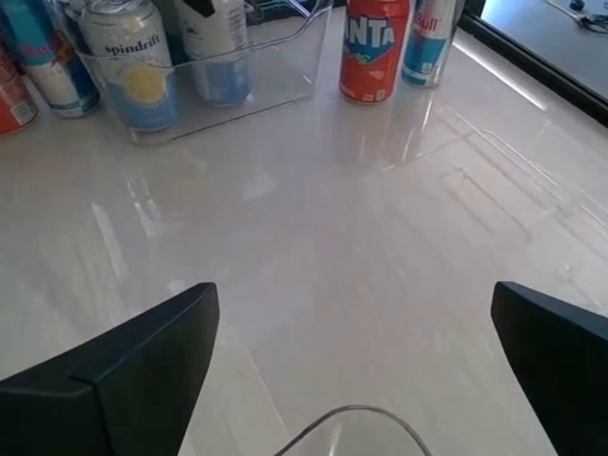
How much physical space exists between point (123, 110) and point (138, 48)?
7.0 cm

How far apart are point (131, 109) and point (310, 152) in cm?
18.5

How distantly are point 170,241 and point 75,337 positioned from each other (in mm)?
104

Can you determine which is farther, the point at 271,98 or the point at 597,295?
the point at 271,98

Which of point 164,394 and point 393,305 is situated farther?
point 393,305

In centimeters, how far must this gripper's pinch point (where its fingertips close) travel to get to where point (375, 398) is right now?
20.8

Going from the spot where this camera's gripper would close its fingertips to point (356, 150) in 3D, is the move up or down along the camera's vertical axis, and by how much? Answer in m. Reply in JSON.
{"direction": "up", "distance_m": 0.104}

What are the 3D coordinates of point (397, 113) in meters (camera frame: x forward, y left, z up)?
(0.488, -0.112, 0.138)

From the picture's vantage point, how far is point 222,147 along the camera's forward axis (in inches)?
17.48

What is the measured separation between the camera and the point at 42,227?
0.38 metres

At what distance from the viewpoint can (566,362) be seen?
76mm

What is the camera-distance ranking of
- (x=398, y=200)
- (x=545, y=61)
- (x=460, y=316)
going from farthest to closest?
1. (x=545, y=61)
2. (x=398, y=200)
3. (x=460, y=316)

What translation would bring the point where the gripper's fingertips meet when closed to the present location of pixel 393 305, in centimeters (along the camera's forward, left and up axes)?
(22.3, -5.8, -4.5)

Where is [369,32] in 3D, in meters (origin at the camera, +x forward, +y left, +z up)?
(0.423, -0.068, 0.204)

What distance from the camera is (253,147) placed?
1.461ft

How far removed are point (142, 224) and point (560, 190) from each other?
418mm

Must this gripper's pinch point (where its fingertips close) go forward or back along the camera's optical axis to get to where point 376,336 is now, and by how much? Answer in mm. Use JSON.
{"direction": "forward", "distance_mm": 206}

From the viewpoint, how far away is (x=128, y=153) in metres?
0.44

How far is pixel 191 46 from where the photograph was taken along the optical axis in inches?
16.40

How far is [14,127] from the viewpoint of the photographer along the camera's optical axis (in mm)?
439

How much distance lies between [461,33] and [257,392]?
0.59 meters

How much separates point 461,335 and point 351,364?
92 mm

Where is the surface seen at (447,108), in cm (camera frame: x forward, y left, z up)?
(49.7, -17.8, 14.8)

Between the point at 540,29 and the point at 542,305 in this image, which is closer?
the point at 542,305

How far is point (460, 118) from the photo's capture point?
0.49m

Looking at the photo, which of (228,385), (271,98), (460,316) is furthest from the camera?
(271,98)

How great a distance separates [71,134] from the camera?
45.2 centimetres
